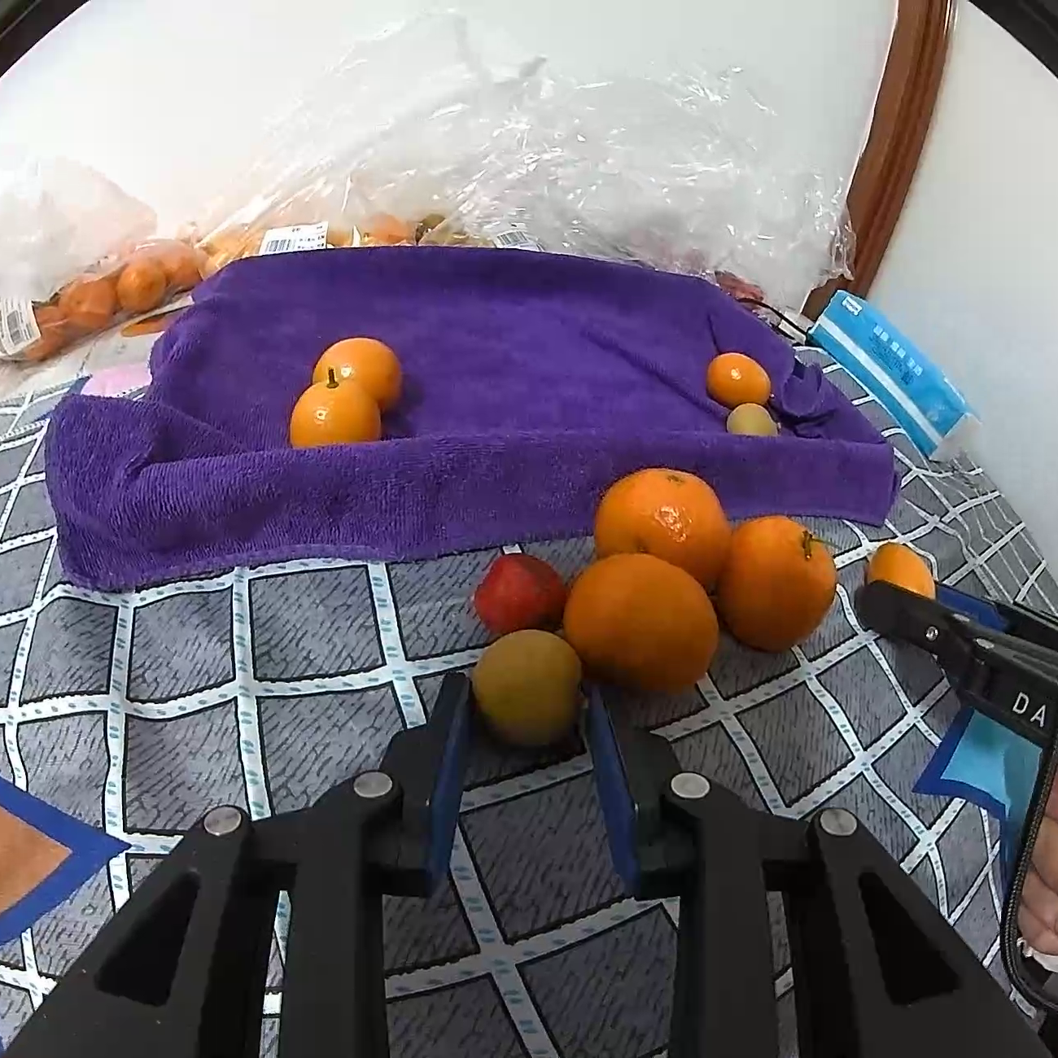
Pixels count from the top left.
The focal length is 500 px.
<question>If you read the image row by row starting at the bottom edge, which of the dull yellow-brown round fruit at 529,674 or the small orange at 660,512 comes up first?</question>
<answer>the dull yellow-brown round fruit</answer>
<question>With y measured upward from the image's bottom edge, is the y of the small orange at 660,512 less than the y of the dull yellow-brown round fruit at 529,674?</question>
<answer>no</answer>
